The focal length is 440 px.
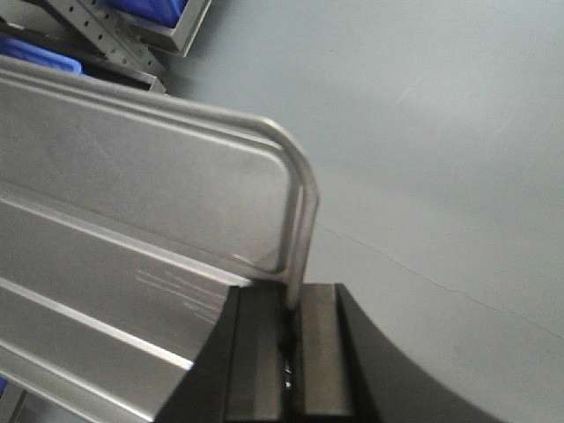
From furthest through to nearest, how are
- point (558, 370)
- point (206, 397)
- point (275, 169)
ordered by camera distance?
1. point (558, 370)
2. point (275, 169)
3. point (206, 397)

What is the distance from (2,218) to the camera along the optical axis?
0.159 meters

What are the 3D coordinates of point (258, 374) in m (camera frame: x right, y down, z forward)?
(-0.004, 0.033, 0.083)

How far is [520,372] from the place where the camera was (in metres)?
0.904

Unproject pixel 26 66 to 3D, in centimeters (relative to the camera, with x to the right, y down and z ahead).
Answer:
(-8.5, -4.4, 14.6)

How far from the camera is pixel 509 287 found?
93.7cm

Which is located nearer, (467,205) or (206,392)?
(206,392)

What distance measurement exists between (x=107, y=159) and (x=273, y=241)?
0.061 meters

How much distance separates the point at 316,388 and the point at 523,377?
1.014 metres

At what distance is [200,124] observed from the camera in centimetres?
12.7

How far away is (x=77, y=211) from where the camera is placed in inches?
5.84

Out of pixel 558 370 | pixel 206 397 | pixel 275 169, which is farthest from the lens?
pixel 558 370

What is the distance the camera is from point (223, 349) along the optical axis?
0.295ft

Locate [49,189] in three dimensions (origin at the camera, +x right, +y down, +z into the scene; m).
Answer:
(-0.080, -0.003, 0.152)

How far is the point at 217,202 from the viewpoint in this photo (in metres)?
0.130

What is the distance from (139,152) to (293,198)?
0.051m

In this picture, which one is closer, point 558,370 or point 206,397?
point 206,397

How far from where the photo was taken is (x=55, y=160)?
0.149 meters

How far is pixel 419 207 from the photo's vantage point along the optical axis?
99.9 centimetres

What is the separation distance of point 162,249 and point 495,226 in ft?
3.168

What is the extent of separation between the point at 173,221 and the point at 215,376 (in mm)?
67

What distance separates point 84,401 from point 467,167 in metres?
0.970

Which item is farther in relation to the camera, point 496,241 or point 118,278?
point 496,241
